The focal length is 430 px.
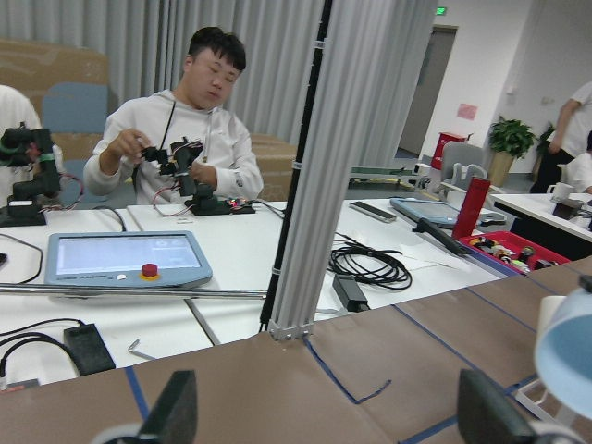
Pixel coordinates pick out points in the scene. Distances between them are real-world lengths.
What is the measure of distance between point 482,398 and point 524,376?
67.3 cm

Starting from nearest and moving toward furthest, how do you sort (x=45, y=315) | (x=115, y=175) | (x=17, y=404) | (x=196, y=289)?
1. (x=17, y=404)
2. (x=45, y=315)
3. (x=196, y=289)
4. (x=115, y=175)

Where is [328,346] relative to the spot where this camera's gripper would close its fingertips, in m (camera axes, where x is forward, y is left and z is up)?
(0.494, -0.034, -0.130)

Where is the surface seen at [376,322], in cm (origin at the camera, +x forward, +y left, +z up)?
(74.5, -13.5, -17.1)

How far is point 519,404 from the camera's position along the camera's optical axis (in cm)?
62.6

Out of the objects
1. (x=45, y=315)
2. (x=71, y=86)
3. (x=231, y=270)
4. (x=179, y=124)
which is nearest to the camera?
(x=45, y=315)

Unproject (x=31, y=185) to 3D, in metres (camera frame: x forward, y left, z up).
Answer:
(0.963, 0.599, 0.086)

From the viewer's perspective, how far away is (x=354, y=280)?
0.98 m

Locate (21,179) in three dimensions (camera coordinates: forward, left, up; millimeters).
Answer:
(1038, 671, 107)

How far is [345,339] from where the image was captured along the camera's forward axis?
0.68m

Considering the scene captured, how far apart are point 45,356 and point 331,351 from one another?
0.41 meters

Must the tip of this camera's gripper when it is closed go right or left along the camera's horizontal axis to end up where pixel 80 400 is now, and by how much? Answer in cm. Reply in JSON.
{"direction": "left", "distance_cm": 25.3}

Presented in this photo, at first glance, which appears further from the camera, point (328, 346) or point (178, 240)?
point (178, 240)

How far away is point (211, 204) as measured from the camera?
4.035 feet

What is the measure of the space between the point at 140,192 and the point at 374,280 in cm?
80.2

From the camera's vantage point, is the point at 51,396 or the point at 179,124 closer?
the point at 51,396

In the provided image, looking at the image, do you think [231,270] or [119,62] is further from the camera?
[119,62]

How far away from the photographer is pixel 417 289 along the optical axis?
1.06 metres

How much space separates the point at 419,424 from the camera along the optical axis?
550mm

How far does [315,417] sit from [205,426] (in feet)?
0.44

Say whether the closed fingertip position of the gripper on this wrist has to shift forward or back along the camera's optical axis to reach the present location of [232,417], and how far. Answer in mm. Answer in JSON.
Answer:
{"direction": "forward", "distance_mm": 336}

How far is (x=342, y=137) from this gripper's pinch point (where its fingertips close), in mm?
409

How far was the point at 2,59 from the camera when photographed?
89.65 inches

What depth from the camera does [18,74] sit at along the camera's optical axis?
2344 mm

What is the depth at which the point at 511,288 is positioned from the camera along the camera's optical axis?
39.40 inches

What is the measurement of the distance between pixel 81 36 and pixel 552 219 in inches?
118.50

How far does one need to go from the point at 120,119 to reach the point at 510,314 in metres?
1.28
